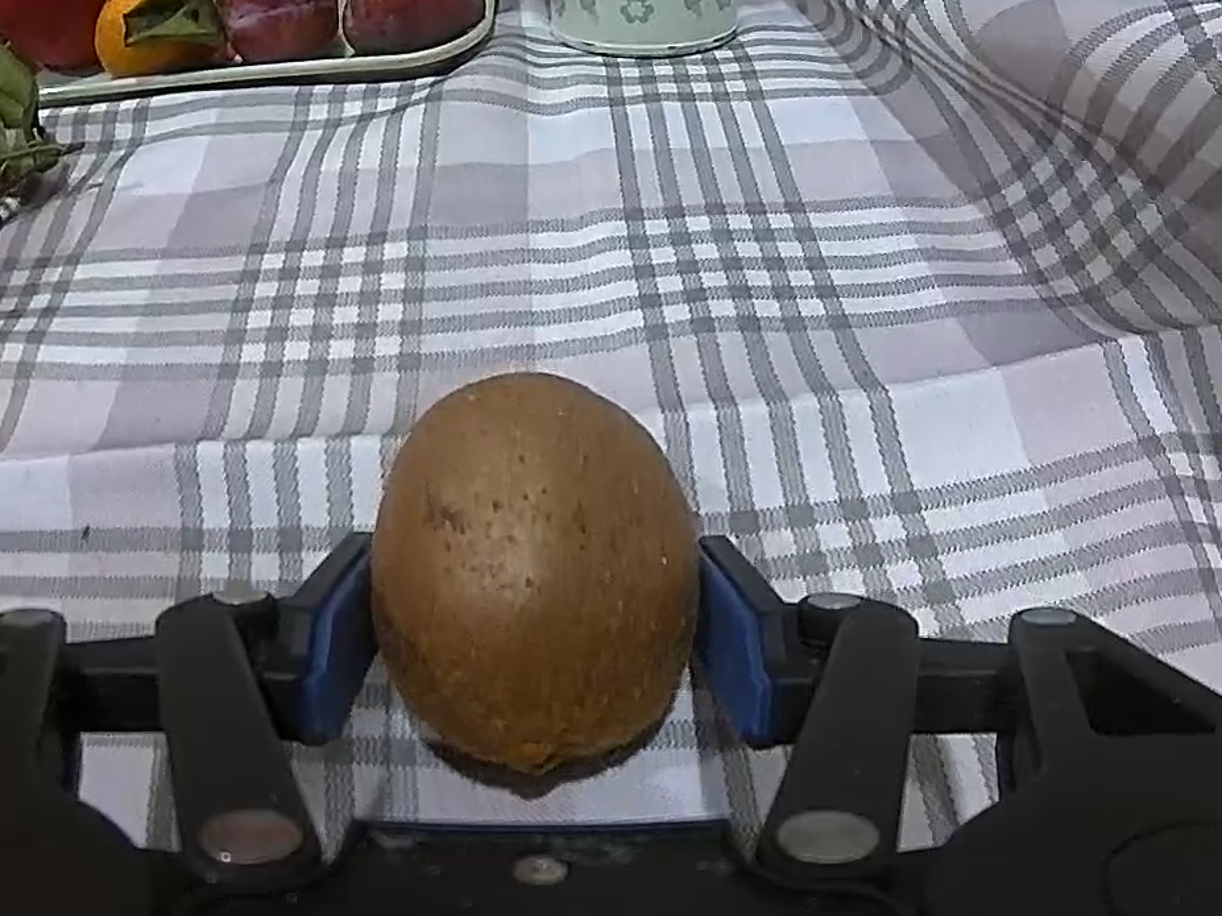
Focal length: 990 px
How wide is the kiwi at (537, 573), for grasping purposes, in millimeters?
Approximately 41 mm.

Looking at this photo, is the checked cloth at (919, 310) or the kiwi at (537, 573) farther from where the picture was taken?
The checked cloth.

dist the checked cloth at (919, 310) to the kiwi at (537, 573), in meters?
Approximately 0.144 m.

